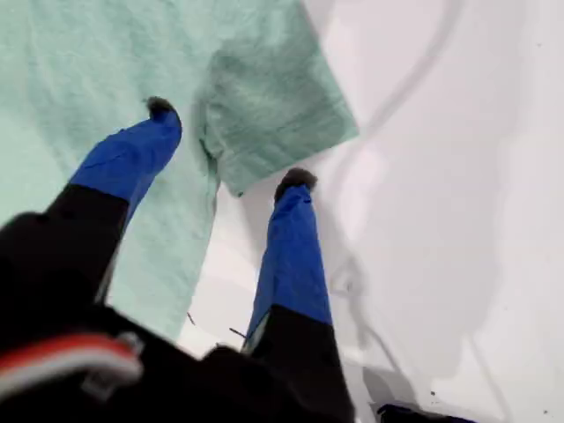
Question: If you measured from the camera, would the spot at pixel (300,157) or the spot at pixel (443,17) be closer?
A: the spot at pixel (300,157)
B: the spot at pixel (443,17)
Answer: B: the spot at pixel (443,17)

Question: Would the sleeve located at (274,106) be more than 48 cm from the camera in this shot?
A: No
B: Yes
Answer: A: No

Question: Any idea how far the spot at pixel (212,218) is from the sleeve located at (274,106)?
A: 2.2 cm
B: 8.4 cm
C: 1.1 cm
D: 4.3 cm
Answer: B: 8.4 cm

